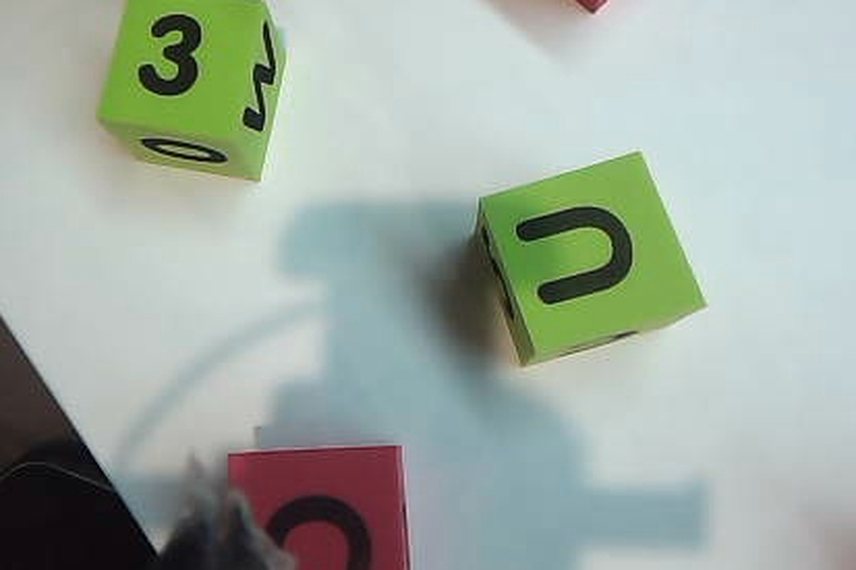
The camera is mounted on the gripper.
(1) Which side of the lime green cube at (191,96) do I nudge, left or right, so it ends up farther from the middle of the image? Return JSON.
Solution: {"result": "right"}
(2) If I stand where the camera is, which way do I move my hand to go from the lime green cube at (191,96) to the red cube at (328,504), left or right? Return JSON.
Solution: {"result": "right"}
